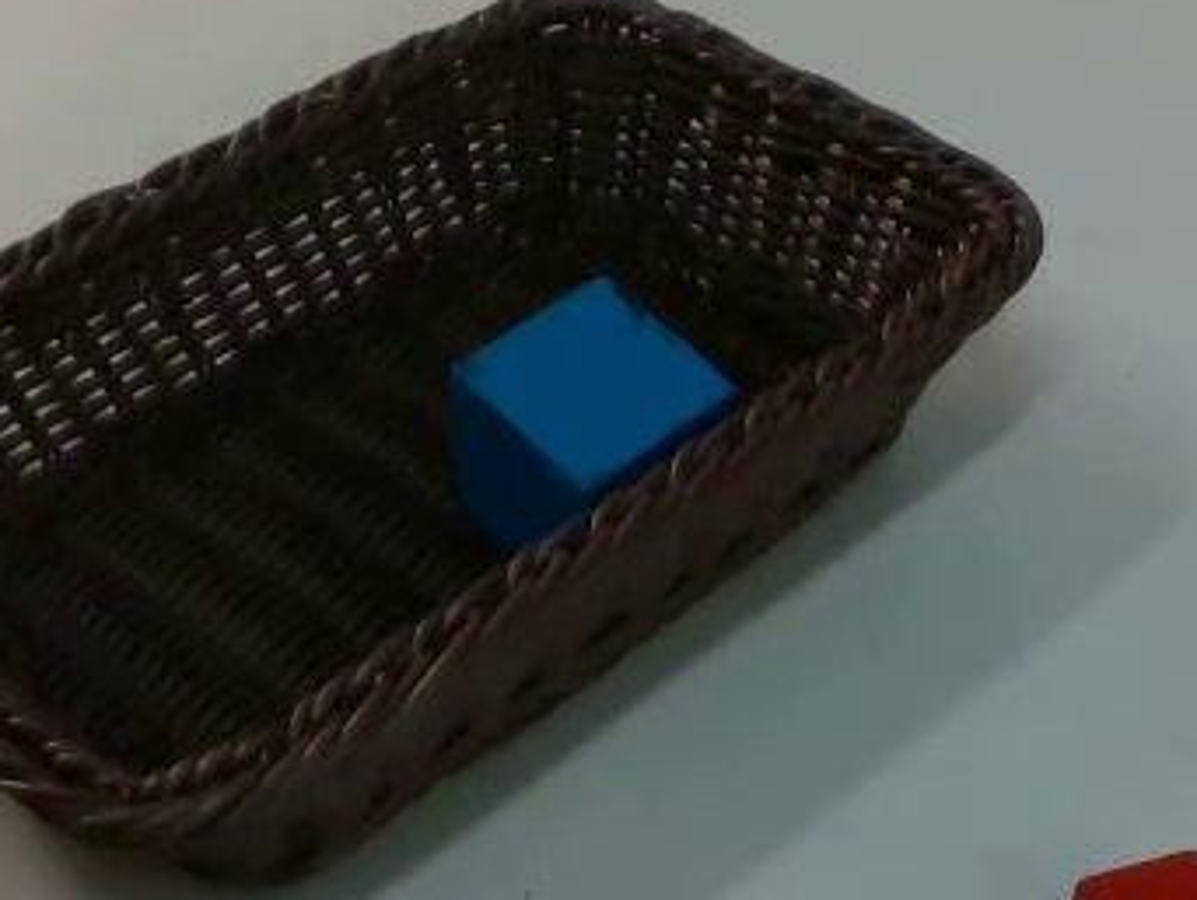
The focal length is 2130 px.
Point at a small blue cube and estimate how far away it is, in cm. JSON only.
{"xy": [586, 393], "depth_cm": 49.8}
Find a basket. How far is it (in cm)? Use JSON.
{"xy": [113, 499], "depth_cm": 56.0}
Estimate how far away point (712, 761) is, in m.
0.505
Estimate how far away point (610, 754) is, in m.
0.507
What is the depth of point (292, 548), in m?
0.547
